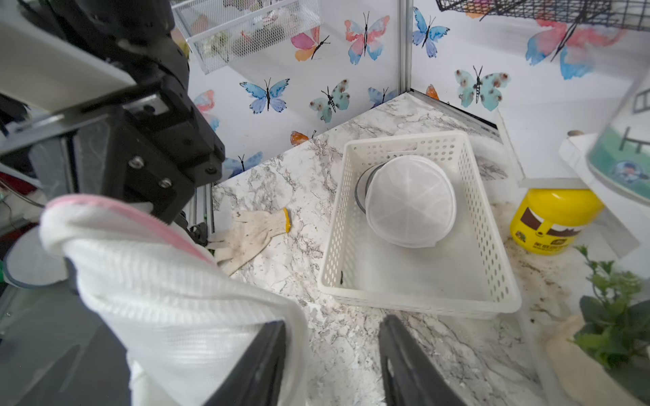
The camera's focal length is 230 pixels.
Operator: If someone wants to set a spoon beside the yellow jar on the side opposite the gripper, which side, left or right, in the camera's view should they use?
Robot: right
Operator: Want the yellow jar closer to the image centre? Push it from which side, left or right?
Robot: right
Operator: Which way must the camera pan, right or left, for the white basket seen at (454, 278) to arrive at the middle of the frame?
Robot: right
